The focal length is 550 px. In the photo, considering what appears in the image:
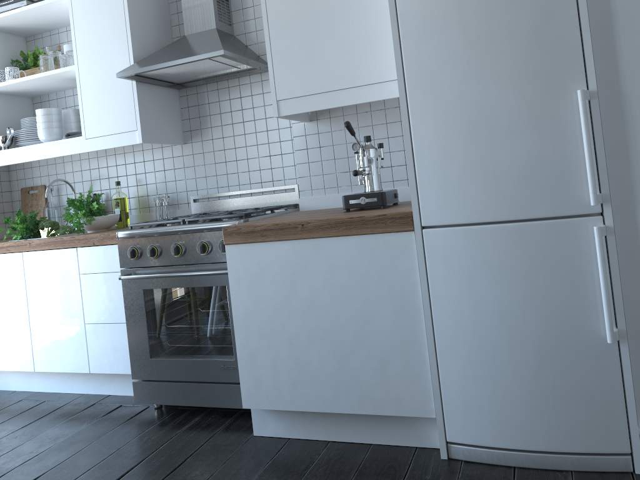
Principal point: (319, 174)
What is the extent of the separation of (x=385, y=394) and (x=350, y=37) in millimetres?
1430

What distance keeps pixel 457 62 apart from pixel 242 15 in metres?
1.64

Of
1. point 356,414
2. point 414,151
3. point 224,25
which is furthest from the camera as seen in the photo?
point 224,25

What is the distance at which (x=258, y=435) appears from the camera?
2277mm

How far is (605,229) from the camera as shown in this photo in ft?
5.62

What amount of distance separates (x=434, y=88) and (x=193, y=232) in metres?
1.27

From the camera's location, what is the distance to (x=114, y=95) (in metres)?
2.99

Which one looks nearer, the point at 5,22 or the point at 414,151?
the point at 414,151

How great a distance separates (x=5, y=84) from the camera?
328 cm

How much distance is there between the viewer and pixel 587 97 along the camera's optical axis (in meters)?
1.71

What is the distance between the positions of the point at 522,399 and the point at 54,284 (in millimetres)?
2441

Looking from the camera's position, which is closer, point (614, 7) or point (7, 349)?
point (614, 7)

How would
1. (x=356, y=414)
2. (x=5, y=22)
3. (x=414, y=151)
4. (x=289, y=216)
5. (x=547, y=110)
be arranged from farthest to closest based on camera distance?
(x=5, y=22)
(x=289, y=216)
(x=356, y=414)
(x=414, y=151)
(x=547, y=110)

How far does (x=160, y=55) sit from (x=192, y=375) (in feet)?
5.17

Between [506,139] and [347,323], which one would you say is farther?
[347,323]

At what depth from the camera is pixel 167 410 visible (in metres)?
2.66

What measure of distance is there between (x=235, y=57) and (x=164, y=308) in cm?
124

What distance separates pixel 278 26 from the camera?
97.2 inches

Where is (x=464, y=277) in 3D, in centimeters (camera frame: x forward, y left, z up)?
(187, -49, -35)

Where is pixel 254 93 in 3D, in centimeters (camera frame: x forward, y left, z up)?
(311, 37, 46)

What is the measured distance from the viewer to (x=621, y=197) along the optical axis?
1.77 meters

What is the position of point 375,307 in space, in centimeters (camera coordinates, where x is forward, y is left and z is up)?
(201, -20, -49)

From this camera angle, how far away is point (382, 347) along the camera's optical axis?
2.01 meters
